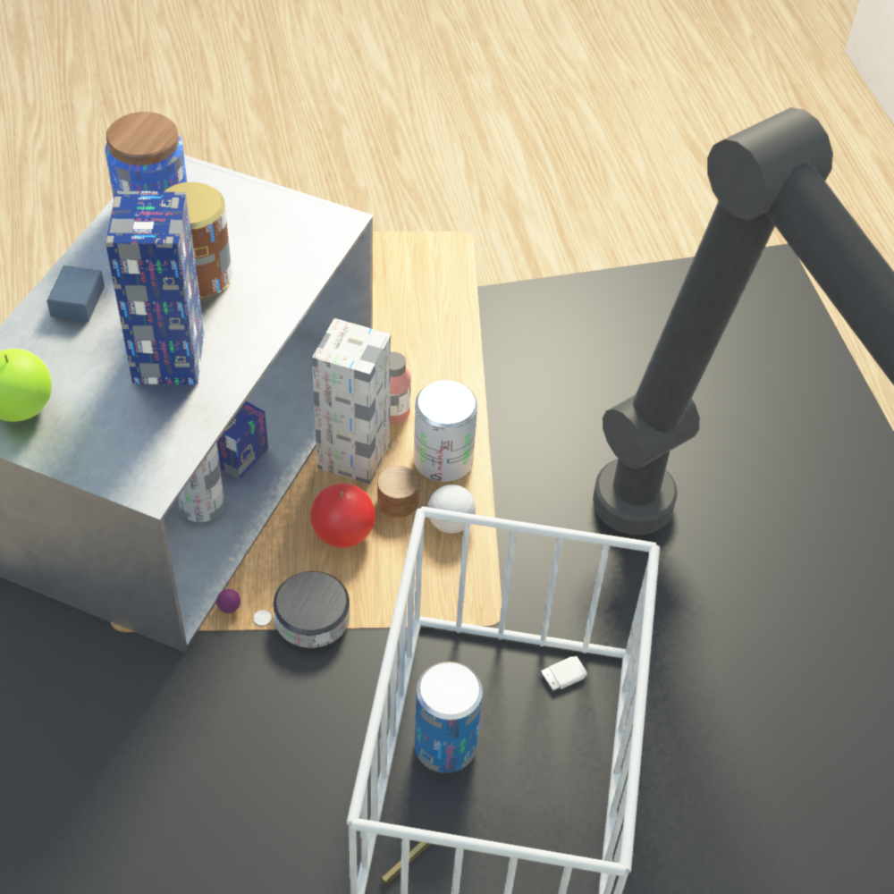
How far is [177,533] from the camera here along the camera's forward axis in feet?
5.640

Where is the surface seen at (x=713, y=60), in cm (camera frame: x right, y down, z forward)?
(69.1, -100.1, 380.7)

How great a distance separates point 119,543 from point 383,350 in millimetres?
370

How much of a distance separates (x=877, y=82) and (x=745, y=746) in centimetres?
257.9

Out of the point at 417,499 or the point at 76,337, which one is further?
the point at 417,499

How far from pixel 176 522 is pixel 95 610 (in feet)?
0.488

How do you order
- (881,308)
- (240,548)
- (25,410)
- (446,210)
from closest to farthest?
(881,308) < (25,410) < (240,548) < (446,210)

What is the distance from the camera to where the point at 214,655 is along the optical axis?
1.624 meters

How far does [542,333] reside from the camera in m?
1.957

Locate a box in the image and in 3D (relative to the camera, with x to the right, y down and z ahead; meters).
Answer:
(156, 286), at (-0.283, -0.157, 1.435)

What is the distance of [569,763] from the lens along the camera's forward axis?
5.108 ft

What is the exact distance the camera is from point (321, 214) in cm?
172.4

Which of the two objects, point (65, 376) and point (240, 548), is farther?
point (240, 548)

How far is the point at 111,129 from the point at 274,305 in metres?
0.266

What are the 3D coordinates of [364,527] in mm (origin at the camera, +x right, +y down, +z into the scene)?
(-95, 92, 1685)

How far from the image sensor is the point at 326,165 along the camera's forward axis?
348.4cm

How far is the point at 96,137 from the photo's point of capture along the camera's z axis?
3519 mm

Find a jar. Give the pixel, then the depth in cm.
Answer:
[144, 153], 160.4 cm

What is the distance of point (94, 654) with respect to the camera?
5.313 feet
